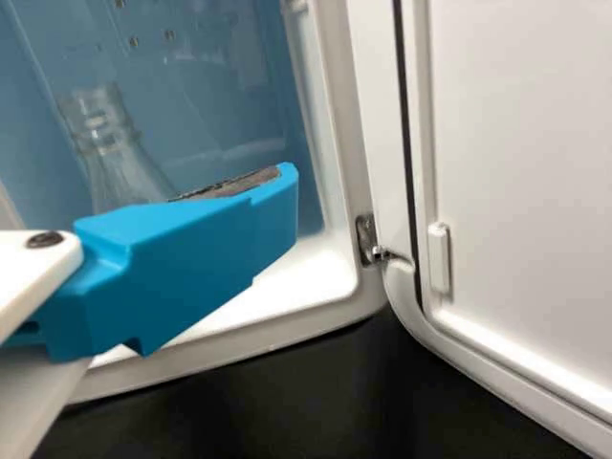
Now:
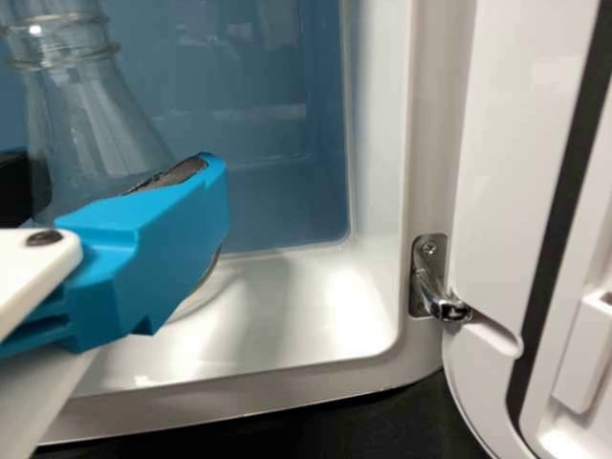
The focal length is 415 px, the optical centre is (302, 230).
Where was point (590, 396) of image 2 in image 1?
[446, 281]
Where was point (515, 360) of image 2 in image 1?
[414, 274]
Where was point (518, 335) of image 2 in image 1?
[411, 259]
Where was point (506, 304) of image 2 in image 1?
[403, 244]
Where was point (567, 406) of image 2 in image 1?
[439, 291]
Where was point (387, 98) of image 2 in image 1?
[329, 141]
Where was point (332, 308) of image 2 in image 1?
[317, 275]
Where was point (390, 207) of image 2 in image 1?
[341, 202]
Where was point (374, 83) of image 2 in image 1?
[322, 132]
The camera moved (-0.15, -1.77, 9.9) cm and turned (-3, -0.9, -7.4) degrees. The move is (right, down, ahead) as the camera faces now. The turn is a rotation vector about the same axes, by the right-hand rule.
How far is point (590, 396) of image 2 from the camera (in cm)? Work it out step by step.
Match in image 1: (446, 281)
Lens distortion: small
With the camera's turn undone = (446, 281) rotated by (3, 0.9, 7.4) degrees = (446, 278)
Parallax in x = 446 - 590 = -144 px
Pixels from centre = 446 - 302 = 144 px
Depth = (focal length * move right - pixels from centre * move ahead) / parallax = (415 * (-0.15) - 144 * 9.9) / (-144) = (-62.25 - 1425.6) / (-144) = -1487.85 / (-144) = 10.3 cm
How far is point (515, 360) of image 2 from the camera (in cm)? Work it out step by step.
Match in image 1: (414, 274)
Lens distortion: small
With the camera's turn undone = (414, 274) rotated by (3, 0.9, 7.4) degrees = (415, 267)
Parallax in x = 415 - 515 = -100 px
Pixels from centre = 415 - 302 = 113 px
Depth = (focal length * move right - pixels from centre * move ahead) / parallax = (415 * (-0.15) - 113 * 9.9) / (-100) = (-62.25 - 1118.7) / (-100) = -1180.95 / (-100) = 11.8 cm
